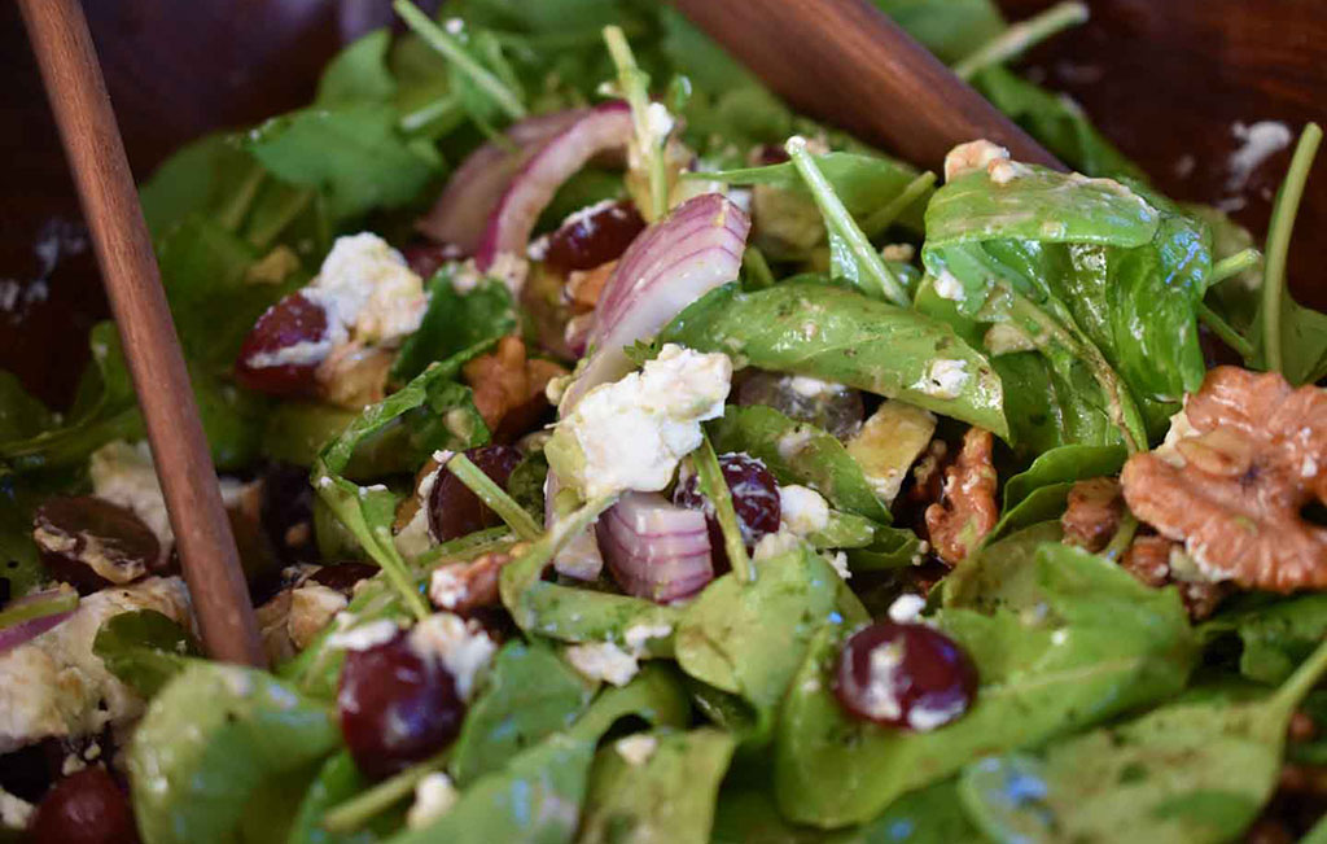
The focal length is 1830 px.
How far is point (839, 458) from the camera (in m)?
0.267
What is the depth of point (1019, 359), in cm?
27.7
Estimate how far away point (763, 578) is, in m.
0.244
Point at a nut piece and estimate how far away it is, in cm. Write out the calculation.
Position in the image: (964, 501)
Endpoints: (949, 563), (984, 431)
Span in pixels = √((984 - 949)² + (563 - 431)²) = 137 px
Real span ≈ 2.0 cm
Depth = focal length · real span / span in pixels = 1830 · 2.0 / 137 = 26.7 cm
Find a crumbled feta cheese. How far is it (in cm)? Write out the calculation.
Position in the image: (642, 424)
Endpoints: (561, 479), (731, 361)
Span in pixels = √((731 - 561)² + (479 - 361)²) = 207 px
Real span ≈ 2.9 cm
Depth = focal length · real span / span in pixels = 1830 · 2.9 / 207 = 25.6 cm
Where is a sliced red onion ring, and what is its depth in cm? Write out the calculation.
Position in the image: (662, 281)
Endpoints: (561, 409), (731, 202)
Span in pixels = √((731 - 561)² + (409 - 202)²) = 268 px
Real span ≈ 4.0 cm
Depth = focal length · real span / span in pixels = 1830 · 4.0 / 268 = 27.3 cm
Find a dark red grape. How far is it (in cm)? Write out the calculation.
Position in the image: (903, 676)
Endpoints: (837, 667), (976, 686)
Span in pixels = √((976 - 837)² + (686 - 667)²) = 140 px
Real span ≈ 1.7 cm
Depth = focal length · real span / span in pixels = 1830 · 1.7 / 140 = 22.2 cm
